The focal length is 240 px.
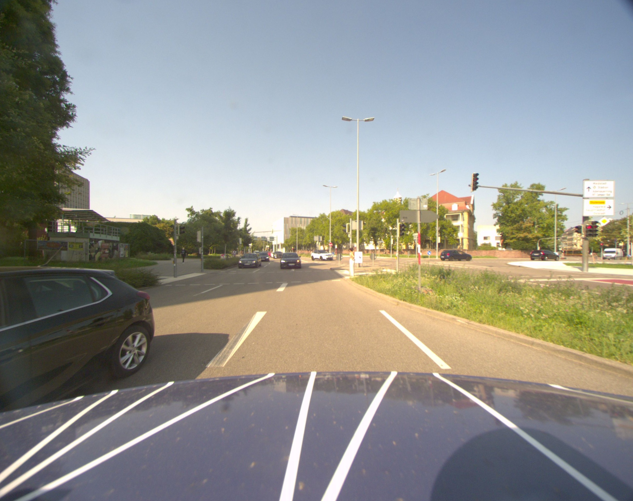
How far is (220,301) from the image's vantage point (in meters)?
8.14

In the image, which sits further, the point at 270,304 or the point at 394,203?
the point at 394,203

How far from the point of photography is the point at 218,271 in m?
19.9

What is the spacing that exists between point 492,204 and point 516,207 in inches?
243

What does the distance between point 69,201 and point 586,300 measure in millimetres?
22410

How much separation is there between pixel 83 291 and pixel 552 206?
9086cm

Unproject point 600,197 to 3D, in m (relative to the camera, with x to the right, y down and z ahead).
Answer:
(18.70, -3.48, 15.98)

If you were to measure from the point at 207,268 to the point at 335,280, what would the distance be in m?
13.3

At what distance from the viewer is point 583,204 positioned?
16.0 m

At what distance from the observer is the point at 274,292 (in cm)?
952

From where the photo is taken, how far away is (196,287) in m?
11.5

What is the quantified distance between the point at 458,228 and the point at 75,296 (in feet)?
272

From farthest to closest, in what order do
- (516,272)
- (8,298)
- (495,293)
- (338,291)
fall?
(516,272) → (338,291) → (495,293) → (8,298)

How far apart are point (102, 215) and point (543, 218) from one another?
12514 centimetres

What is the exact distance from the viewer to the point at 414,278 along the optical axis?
9.68 metres

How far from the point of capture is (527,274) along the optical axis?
14.7m

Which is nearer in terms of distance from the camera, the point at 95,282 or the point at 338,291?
the point at 95,282

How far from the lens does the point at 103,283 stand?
317 centimetres

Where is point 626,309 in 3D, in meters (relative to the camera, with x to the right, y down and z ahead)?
(6.60, 1.25, 5.16)

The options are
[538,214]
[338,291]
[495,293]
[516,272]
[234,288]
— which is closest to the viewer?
[495,293]

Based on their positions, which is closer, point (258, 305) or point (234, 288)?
point (258, 305)

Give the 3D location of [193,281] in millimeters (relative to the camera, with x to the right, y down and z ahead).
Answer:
(-7248, 1815, 13808)

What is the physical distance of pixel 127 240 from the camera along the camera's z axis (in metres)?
38.0
